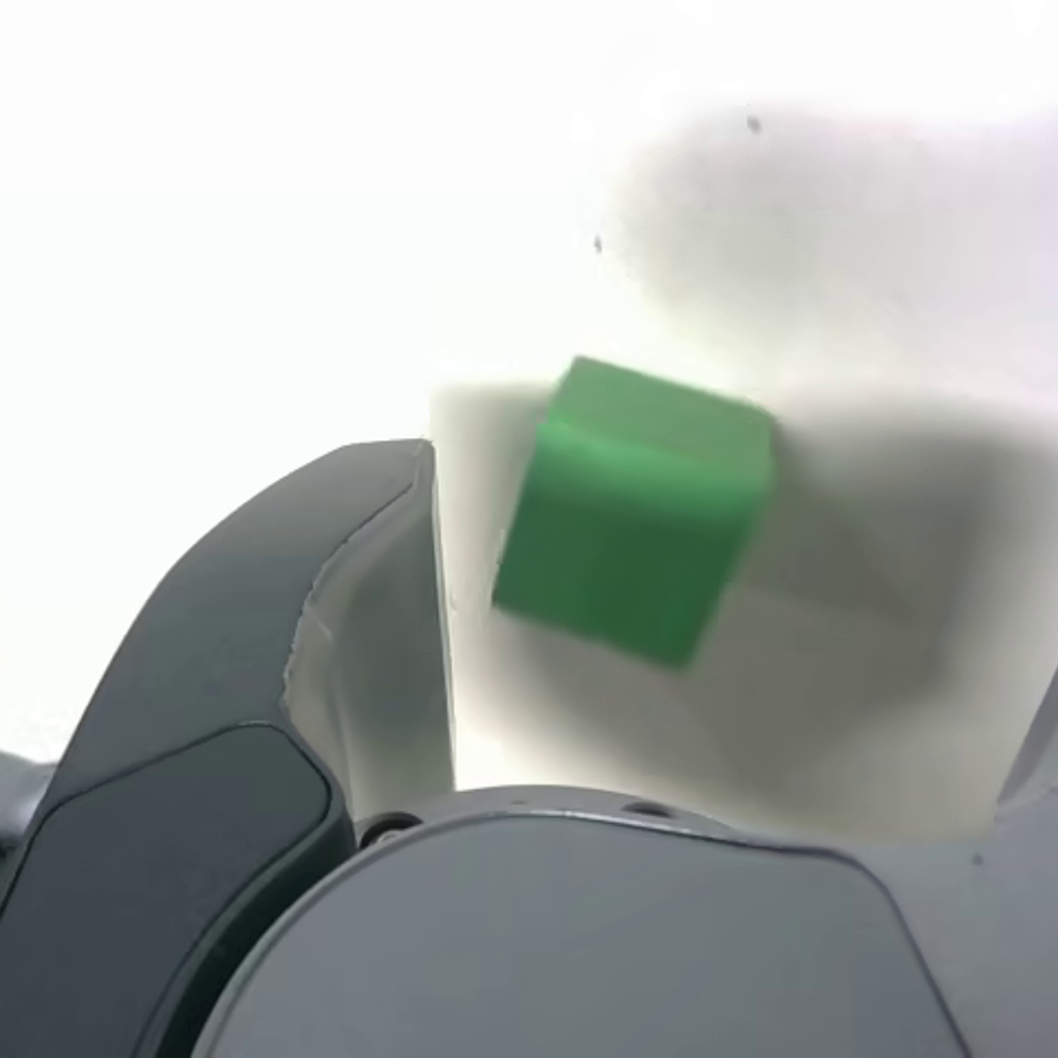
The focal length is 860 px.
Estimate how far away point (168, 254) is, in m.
0.199
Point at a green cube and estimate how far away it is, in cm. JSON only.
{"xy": [646, 483], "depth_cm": 14.5}
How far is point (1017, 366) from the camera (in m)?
0.154
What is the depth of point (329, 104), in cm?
17.2
